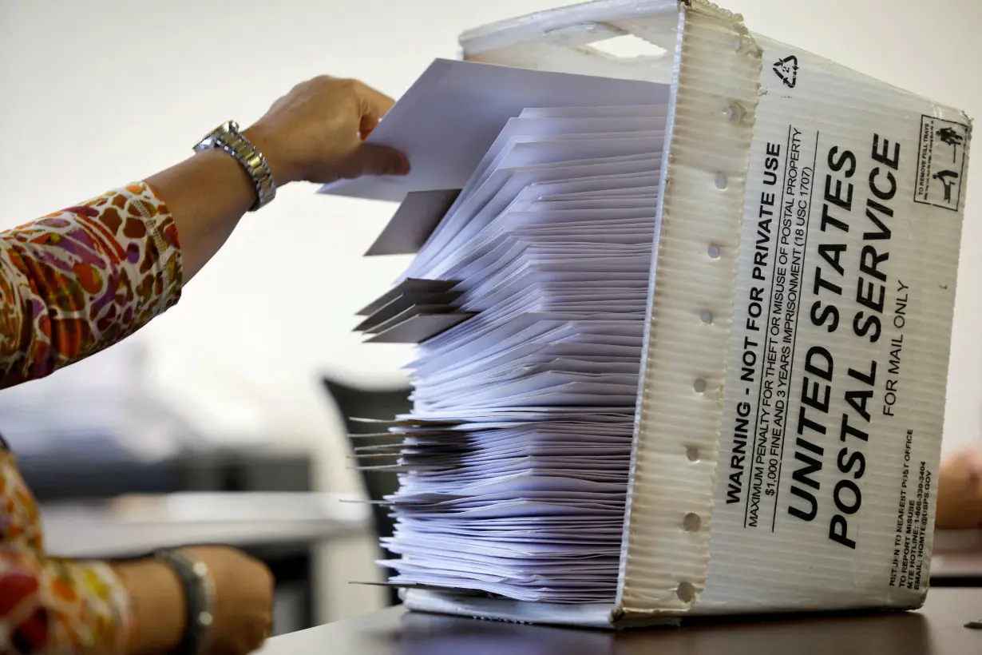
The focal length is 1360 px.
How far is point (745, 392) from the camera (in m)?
0.93
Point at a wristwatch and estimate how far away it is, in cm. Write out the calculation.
Pixel: (243, 157)
Edges: (216, 128), (275, 196)
Apparent size = √((275 − 216)² + (196 − 128)²) = 90 px
Real size ≈ 6.9 cm
Distance from the camera = focal length × real size / apparent size = 1360 × 6.9 / 90 = 104.3 cm
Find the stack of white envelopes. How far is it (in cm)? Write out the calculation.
Pixel: (528, 352)
Edges: (488, 592), (575, 77)
Apparent size = √((575 − 488)² + (592 − 77)²) = 522 px
Real size ≈ 37.2 cm
Distance from the camera = focal length × real size / apparent size = 1360 × 37.2 / 522 = 96.9 cm
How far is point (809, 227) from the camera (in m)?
0.96
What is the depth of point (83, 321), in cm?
91.6
